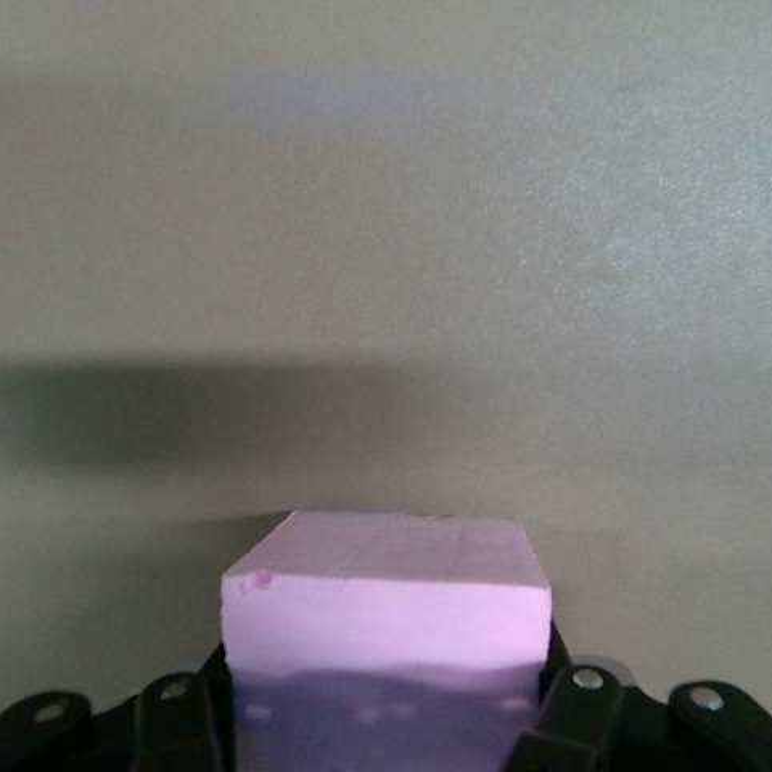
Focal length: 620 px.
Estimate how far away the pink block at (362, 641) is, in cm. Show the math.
Actual span: about 6.0 cm
Edge pixels: (224, 641), (547, 641)
Span in the image = 547 - 224 = 323 px
Distance = focal length * actual span / span in the image = 620 * 6.0 / 323 = 11.5 cm
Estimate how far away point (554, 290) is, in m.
0.163
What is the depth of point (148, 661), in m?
0.179
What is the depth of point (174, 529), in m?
0.174
